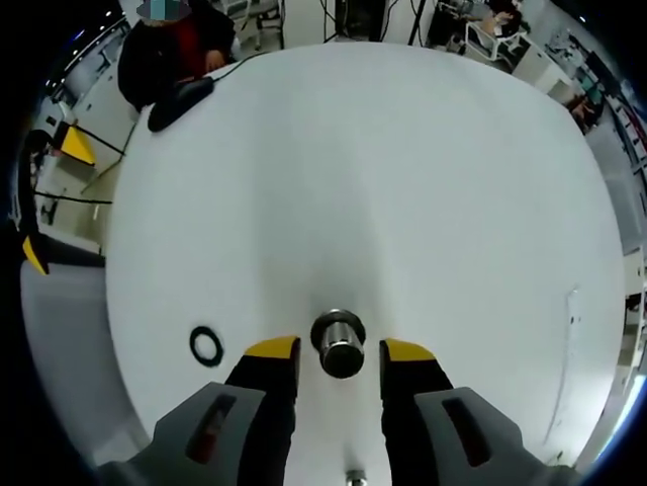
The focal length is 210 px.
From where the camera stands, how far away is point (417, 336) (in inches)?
5.63

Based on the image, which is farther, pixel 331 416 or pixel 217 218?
pixel 217 218

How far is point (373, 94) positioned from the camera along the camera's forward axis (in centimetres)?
19.0

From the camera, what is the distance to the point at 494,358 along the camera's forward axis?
135 millimetres

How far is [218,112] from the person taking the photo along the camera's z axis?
0.190 m

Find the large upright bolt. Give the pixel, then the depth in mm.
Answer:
[339, 345], 80 mm

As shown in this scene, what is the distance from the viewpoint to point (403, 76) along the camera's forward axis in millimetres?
200

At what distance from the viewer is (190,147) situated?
0.181m

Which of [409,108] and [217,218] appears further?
[409,108]

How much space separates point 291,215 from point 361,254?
0.200 ft

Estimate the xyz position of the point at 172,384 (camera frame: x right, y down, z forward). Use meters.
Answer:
(-0.153, 0.131, 0.132)

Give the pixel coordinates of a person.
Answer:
(173,42)

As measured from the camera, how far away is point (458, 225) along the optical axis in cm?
16.0

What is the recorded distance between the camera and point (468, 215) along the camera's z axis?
162mm

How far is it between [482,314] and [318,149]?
0.203 metres

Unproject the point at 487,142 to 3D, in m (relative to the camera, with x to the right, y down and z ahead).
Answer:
(0.185, -0.125, 0.181)

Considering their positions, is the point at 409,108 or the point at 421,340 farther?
the point at 409,108

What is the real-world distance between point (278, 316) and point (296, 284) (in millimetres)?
28

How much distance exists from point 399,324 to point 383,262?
4.8cm
